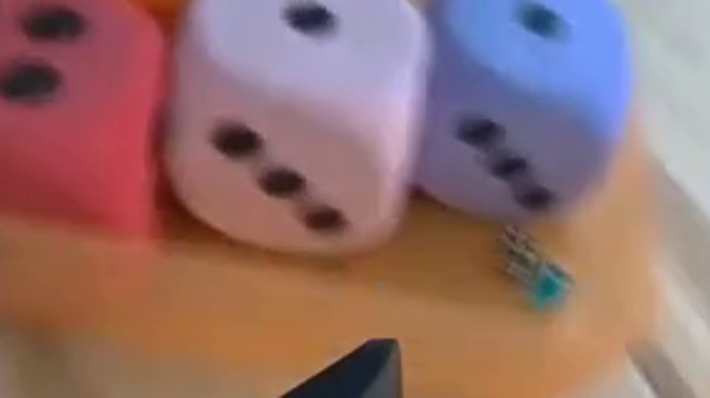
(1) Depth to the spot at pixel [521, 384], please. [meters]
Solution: about 0.297 m
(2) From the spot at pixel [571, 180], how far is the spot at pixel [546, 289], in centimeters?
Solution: about 4.8 cm
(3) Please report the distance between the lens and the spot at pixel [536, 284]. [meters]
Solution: about 0.325 m
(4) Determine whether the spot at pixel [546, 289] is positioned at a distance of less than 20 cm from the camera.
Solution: no
